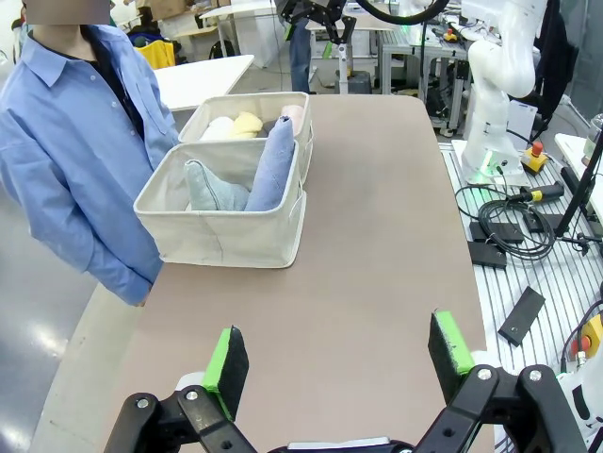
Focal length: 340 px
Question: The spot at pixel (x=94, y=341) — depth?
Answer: ~1.48 metres

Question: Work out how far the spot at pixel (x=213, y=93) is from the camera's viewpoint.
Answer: ~1.25 metres

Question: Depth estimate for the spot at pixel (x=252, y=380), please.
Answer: ~0.48 metres

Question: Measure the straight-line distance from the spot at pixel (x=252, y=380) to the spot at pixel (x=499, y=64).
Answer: ~0.91 metres

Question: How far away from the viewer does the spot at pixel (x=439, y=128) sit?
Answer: ~2.58 metres

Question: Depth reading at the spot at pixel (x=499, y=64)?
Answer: ~0.71 metres

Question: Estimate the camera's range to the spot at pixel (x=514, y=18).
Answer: ~0.59 metres

